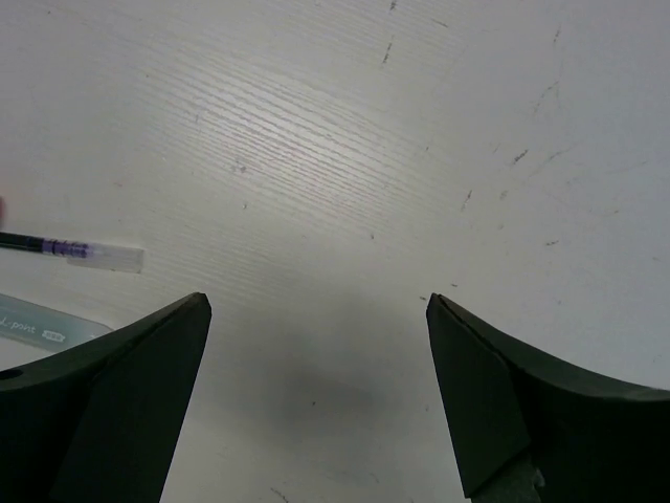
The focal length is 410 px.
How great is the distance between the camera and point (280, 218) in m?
0.257

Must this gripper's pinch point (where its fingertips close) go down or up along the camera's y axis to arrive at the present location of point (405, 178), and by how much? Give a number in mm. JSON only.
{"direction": "up", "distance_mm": 67}

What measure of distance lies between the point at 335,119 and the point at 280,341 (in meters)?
0.144

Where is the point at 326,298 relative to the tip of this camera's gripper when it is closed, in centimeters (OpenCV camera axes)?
(0.0, 0.9, 11.4)

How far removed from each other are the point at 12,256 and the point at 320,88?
0.216 metres

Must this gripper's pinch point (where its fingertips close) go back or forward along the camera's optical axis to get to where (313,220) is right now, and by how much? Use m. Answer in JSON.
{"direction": "forward", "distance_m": 0.109}

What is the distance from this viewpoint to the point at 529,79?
26.1cm

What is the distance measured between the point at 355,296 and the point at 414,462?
12.1cm

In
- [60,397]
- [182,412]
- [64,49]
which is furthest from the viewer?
[64,49]

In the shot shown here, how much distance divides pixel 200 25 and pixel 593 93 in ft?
0.829

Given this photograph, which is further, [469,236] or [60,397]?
[469,236]

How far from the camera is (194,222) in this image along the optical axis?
0.254 meters

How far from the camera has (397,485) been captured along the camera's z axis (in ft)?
0.905

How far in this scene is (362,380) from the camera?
269 mm

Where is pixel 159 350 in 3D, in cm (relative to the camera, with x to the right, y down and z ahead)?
(-4.7, 2.5, 10.8)

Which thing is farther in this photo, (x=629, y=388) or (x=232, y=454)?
(x=232, y=454)

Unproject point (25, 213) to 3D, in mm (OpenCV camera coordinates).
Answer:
(-189, -27, 247)

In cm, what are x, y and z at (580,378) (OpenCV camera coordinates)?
(4.6, 2.3, 7.7)

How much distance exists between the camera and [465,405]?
0.109 m

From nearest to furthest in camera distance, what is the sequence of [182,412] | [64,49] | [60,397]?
[60,397]
[182,412]
[64,49]

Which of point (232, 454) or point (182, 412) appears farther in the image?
point (232, 454)

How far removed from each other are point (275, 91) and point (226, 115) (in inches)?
1.32

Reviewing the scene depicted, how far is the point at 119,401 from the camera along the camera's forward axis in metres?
0.088

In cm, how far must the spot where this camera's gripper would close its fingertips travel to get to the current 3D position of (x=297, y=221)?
11.7

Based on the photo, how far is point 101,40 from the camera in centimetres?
24.3

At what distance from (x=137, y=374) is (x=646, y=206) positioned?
0.317m

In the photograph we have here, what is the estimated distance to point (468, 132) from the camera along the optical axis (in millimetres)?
261
